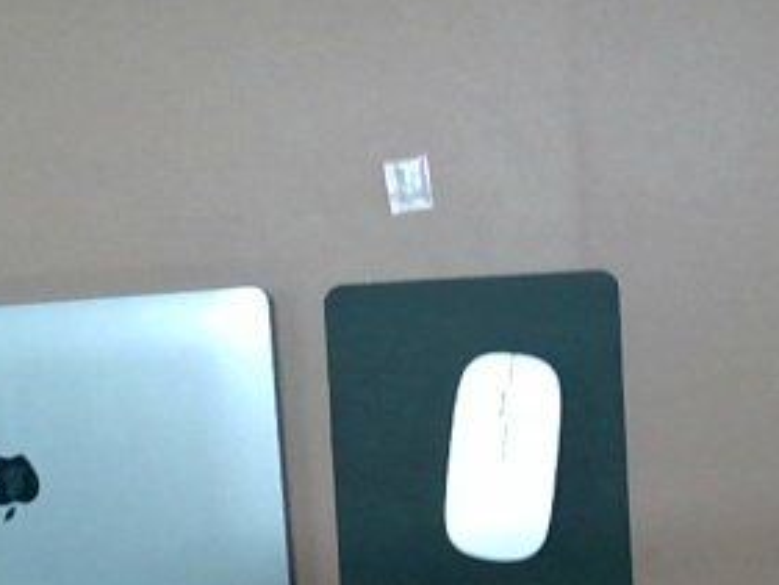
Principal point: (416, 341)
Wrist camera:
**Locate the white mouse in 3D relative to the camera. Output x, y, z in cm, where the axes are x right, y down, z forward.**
(5.1, 2.8, 59.0)

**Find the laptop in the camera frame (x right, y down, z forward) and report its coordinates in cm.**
(-22.8, 8.4, 60.8)

